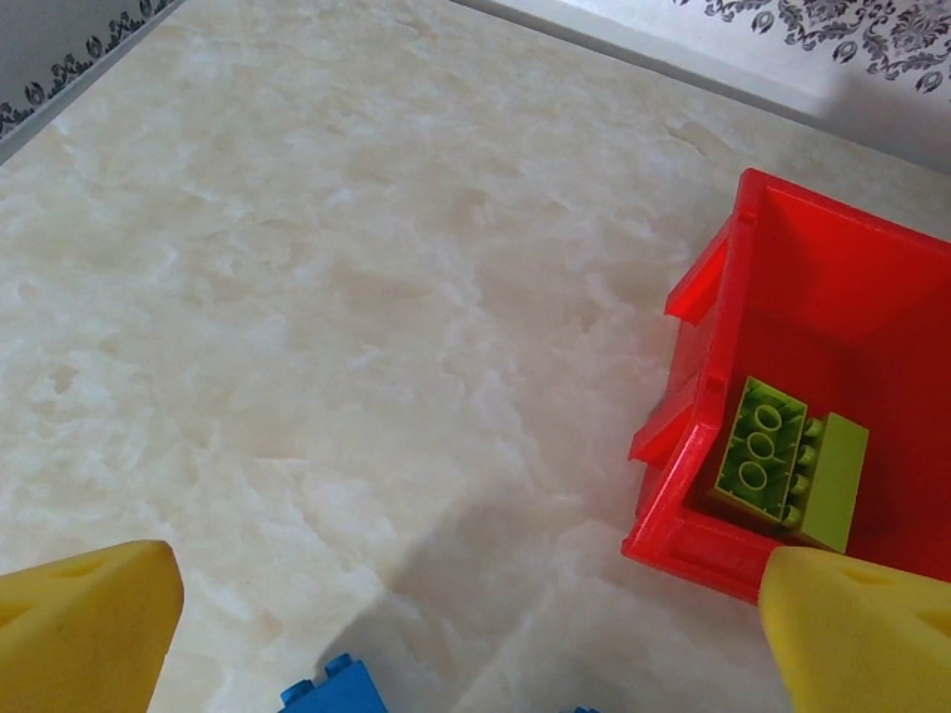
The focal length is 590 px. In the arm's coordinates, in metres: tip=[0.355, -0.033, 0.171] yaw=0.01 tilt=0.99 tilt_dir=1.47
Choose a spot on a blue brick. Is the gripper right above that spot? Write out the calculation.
Blue brick: pixel (335, 691)
Going straight down, the gripper lands at: (397, 646)
Error right in the image ≈ -0.022 m
Error up in the image ≈ -0.016 m
Image right, in the arm's axes = (cos(yaw), sin(yaw)) = (cos(0.01), sin(0.01)) = (1.000, 0.010)
Image up, in the arm's axes = (-sin(yaw), cos(yaw)) = (-0.010, 1.000)
Move = error right × image right + error up × image up = -0.022 × (1.000, 0.010) + (-0.016) × (-0.010, 1.000) = (-0.022, -0.016) m
New position = tip + move = (0.355, -0.033) + (-0.022, -0.016) = (0.333, -0.049) m
Length of the move = √((-0.022)² + (-0.016)²) = 0.027 m
Lined up (within 0.02 m)? 0.027 ≥ 0.02, so no
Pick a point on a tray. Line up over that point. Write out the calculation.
Tray: pixel (700, 284)
Going straight down, the gripper lands at: (397, 646)
Error right in the image ≈ 0.136 m
Error up in the image ≈ 0.163 m
Image right, in the arm's axes = (cos(yaw), sin(yaw)) = (cos(0.01), sin(0.01)) = (1.000, 0.010)
Image up, in the arm's axes = (-sin(yaw), cos(yaw)) = (-0.010, 1.000)
Move = error right × image right + error up × image up = 0.136 × (1.000, 0.010) + 0.163 × (-0.010, 1.000) = (0.134, 0.164) m
New position = tip + move = (0.355, -0.033) + (0.134, 0.164) = (0.489, 0.131) m
Length of the move = √(0.134² + 0.164²) = 0.212 m
Already lined up (within 0.02 m)? 0.212 ≥ 0.02, so no
